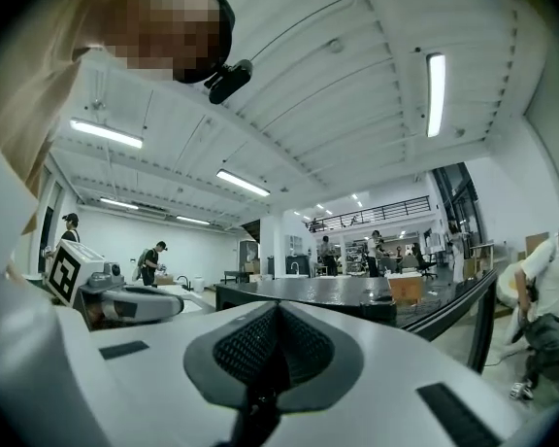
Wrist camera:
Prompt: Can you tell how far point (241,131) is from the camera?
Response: 166.6 cm

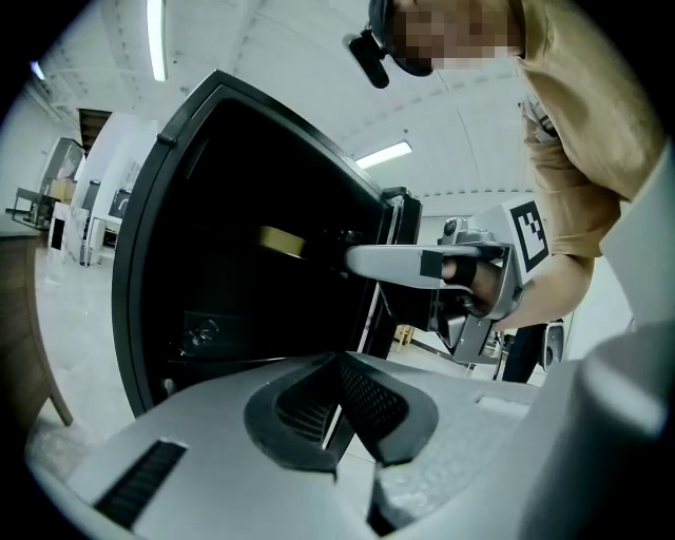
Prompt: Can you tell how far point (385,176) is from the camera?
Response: 266.4 cm

